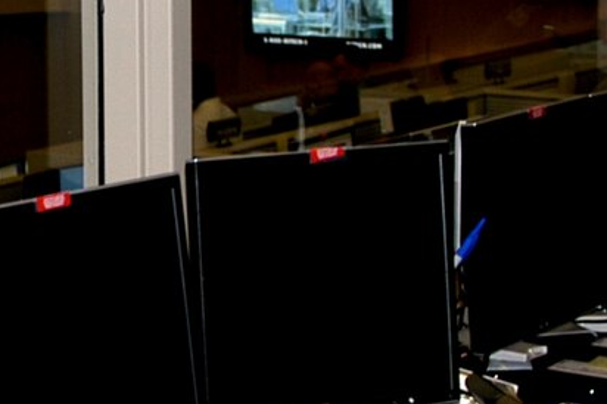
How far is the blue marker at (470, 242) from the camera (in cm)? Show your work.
Opposite edges: (486, 217), (455, 267)
Actual size across the view ≈ 9.0 cm
Apparent size = √((486 − 455)² + (267 − 217)²) = 59 px
Focal length ≈ 1800 px
Distance from the camera = focal length × actual size ÷ apparent size = 1800 × 9.0 ÷ 59 = 274.6 cm
